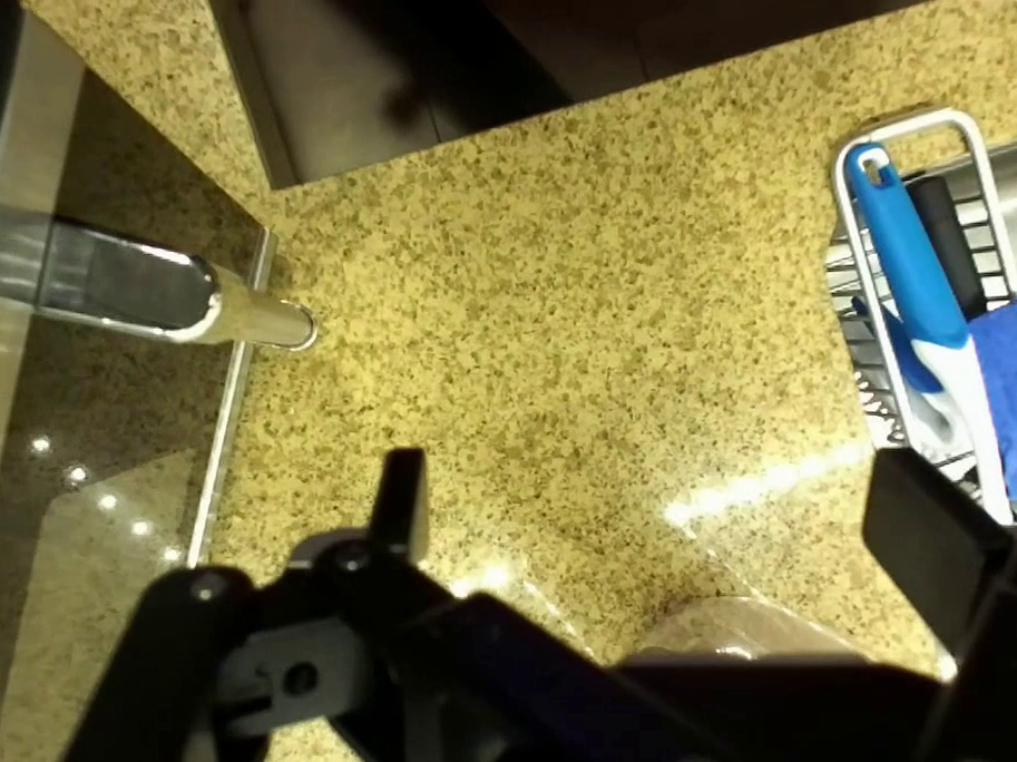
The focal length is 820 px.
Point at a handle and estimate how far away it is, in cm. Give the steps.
Position in the image: (935, 321)
Opposite edges: (855, 147), (946, 347)
Size in pixels = sqrt((946 - 855)**2 + (347 - 147)**2) = 220 px
Actual size ~ 11.8 cm
Distance = focal length * actual size / size in pixels = 820 * 11.8 / 220 = 44.0 cm
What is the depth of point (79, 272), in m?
0.16
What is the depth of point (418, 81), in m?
1.27
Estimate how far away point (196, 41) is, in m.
0.42
